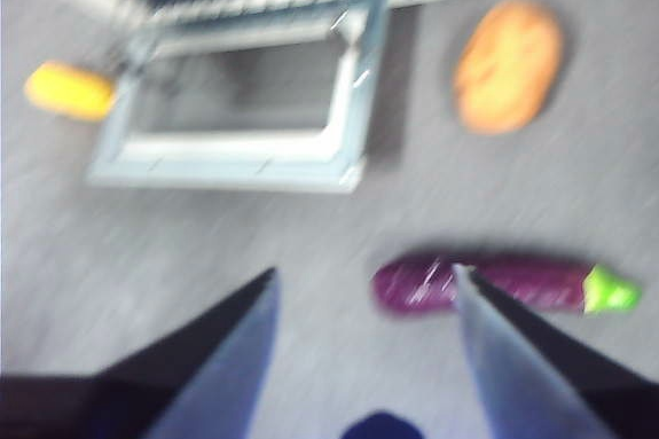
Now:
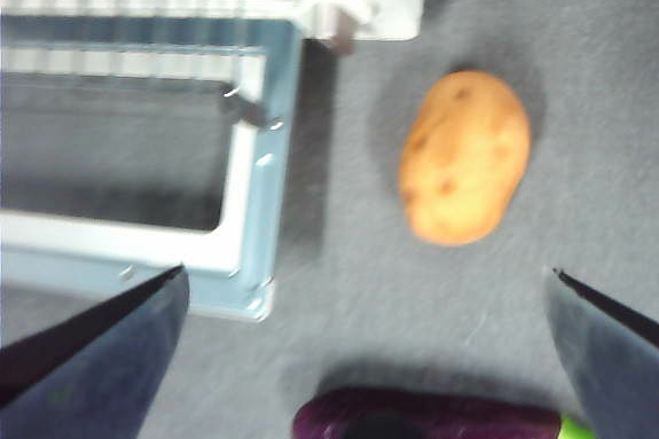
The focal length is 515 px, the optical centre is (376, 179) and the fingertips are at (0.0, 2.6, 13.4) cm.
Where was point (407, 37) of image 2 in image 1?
out of view
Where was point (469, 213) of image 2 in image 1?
[510, 108]
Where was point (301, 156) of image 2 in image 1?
[391, 93]
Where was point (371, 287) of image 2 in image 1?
[439, 185]
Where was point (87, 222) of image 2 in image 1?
[233, 136]
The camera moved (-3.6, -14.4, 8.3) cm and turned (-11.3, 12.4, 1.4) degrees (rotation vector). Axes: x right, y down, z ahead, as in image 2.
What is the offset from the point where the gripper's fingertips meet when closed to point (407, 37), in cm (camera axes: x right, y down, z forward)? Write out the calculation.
Same point in image 1: out of view, so can't triangulate
Depth by eye ≈ 28.8 cm
Right of the camera = (x - centre x) × depth / focal length = (407 - 376) × 28.8 / 515 = 1.7 cm
Down from the camera = (y - centre y) × depth / focal length = (37 - 179) × 28.8 / 515 = -7.9 cm
Offset = (right, down, depth) - fingertips = (1.7, -7.9, 28.8) - (0.0, 2.6, 13.4) = (1.7, -10.5, 15.4) cm
Between the fingers? no
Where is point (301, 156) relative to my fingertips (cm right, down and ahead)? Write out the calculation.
Same point in image 1: (391, 93)
Lens distortion: small
With the camera's turn undone = (391, 93) rotated by (11.3, -12.4, -1.4) degrees = (272, -18)
Disparity in y = -18 - 156 = -174 px
Pixels from centre = -18 - 179 = -197 px
Depth = (focal length × move down - pixels from centre × move ahead) / disparity = (515 × (-14.4) - (-197) × 8.3) / (-174) = (-7416 - (-1635.1)) / (-174) = -5780.9 / (-174) = 33.2 cm
Right of the camera = (x - centre x) × depth / focal length = (301 - 376) × 33.2 / 515 = -4.8 cm
Down from the camera = (y - centre y) × depth / focal length = (156 - 179) × 33.2 / 515 = -1.5 cm
Offset = (right, down, depth) - fingertips = (-4.8, -1.5, 33.2) - (0.0, 2.6, 13.4) = (-4.8, -4.1, 19.8) cm
Between the fingers? no
